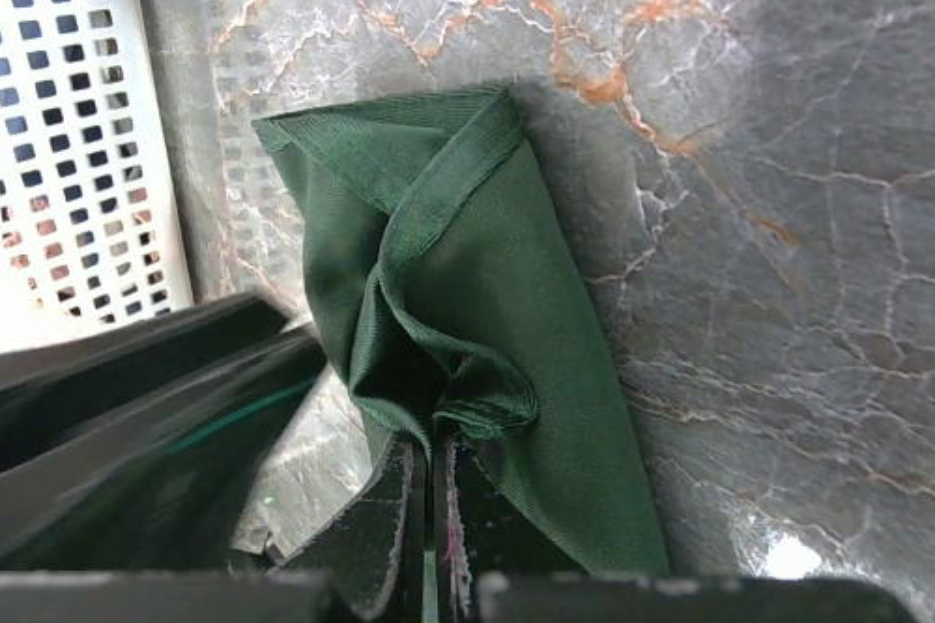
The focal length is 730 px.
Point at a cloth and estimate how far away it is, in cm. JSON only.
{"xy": [444, 289], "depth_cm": 12.8}
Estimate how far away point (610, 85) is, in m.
0.113
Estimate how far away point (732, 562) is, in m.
0.123
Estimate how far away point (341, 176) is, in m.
0.141
